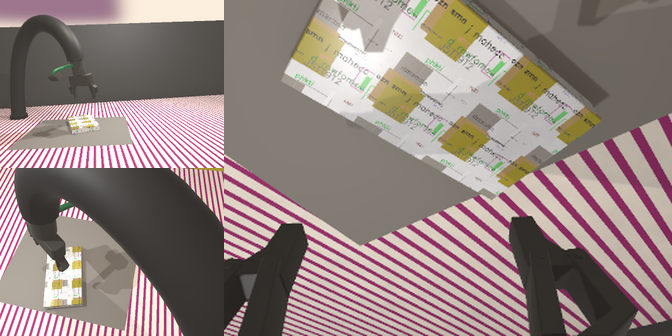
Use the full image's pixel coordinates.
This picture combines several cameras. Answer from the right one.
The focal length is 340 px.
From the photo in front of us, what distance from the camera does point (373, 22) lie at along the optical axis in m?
0.187

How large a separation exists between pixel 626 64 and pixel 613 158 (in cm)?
9.1

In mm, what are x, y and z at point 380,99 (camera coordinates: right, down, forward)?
(-46, -47, 223)

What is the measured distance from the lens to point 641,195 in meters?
0.332

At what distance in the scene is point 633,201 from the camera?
1.109ft

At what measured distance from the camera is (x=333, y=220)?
35.1 cm

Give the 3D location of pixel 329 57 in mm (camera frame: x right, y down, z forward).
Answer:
(-74, -68, 201)

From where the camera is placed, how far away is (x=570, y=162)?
11.79 inches

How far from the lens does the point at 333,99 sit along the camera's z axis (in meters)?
0.222

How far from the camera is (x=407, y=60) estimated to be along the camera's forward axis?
20.4cm

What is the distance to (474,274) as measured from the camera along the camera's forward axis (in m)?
0.433

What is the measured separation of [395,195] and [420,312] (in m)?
0.265

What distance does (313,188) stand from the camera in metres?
0.316

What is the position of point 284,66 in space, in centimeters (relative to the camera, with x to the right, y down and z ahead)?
(-11.6, -7.2, 22.7)
